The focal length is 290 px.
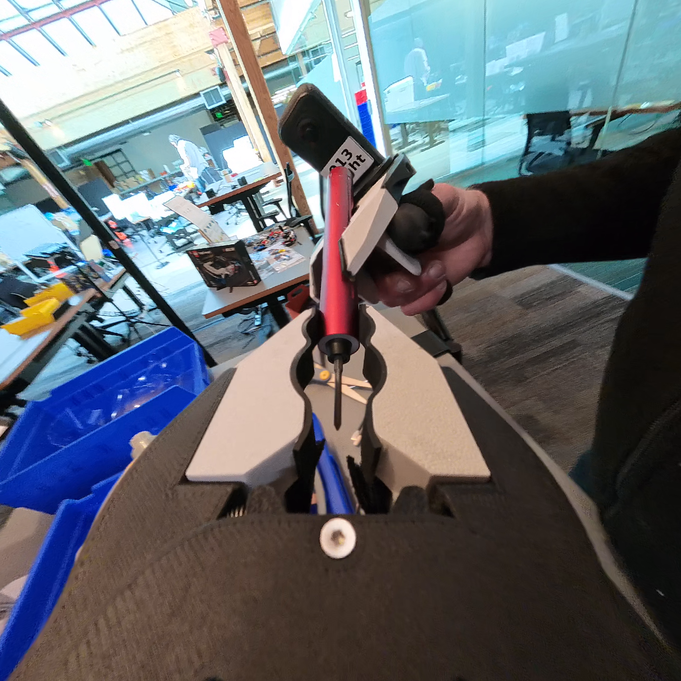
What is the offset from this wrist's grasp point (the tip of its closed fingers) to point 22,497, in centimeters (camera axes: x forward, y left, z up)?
(24.8, 44.4, -23.5)

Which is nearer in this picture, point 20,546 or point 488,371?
point 20,546

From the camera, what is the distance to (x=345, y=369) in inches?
19.15

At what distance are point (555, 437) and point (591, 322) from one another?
80.1 centimetres

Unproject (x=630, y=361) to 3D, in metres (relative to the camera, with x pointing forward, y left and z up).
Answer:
(0.231, -0.234, -0.017)

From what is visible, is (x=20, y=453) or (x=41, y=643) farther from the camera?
(x=20, y=453)

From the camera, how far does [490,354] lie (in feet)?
5.312

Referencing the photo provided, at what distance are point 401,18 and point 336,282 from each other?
12.032 ft

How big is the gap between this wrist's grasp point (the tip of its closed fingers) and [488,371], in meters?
1.608

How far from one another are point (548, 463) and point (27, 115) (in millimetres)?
7512

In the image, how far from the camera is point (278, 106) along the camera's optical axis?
4.682m

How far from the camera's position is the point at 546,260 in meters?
0.298

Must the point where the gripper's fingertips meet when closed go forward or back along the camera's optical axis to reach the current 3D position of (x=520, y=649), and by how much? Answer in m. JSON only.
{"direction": "back", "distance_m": 0.113}

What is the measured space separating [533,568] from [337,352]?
0.304ft

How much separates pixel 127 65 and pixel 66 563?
691.2cm

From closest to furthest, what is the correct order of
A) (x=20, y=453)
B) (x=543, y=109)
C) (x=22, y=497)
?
(x=22, y=497), (x=20, y=453), (x=543, y=109)

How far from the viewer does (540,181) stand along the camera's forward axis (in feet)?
0.893

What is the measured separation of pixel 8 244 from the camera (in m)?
4.594

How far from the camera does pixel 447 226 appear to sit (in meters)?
0.234

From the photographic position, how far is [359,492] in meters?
0.322

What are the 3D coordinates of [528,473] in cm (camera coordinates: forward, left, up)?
(6.3, -4.2, -2.9)

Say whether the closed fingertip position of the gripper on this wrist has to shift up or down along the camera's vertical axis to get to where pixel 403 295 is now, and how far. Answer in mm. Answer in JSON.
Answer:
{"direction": "up", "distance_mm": 21}

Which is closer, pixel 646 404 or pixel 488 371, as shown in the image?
pixel 646 404

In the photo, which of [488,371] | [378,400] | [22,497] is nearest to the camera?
[378,400]

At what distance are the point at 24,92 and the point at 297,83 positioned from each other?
13.315 feet

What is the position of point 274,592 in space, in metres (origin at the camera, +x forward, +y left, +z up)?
(0.043, 0.010, -0.038)

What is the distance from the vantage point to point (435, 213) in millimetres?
196
